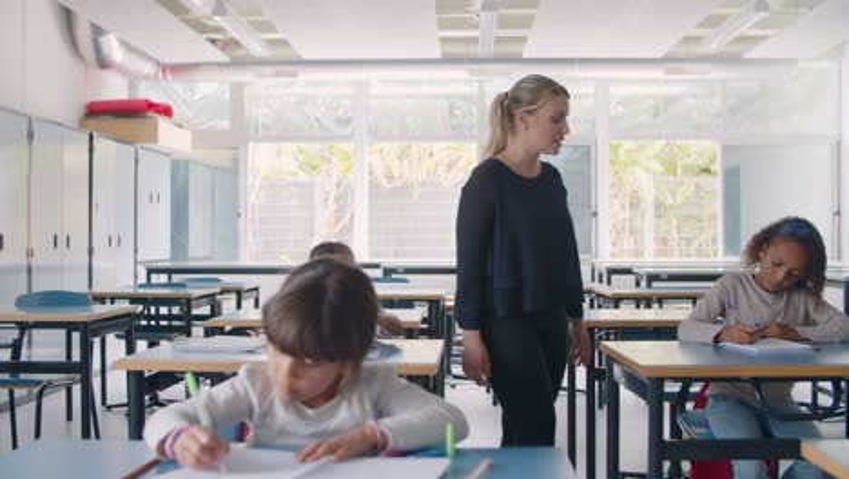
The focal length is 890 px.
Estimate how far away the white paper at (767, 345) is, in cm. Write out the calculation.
Endpoints: (723, 347), (811, 344)
Physical size ≈ 24.5 cm
Size in the image = √((811 − 723)² + (347 − 344)²) = 88 px
Depth = focal length × physical size / size in the image = 890 × 24.5 / 88 = 247.8 cm
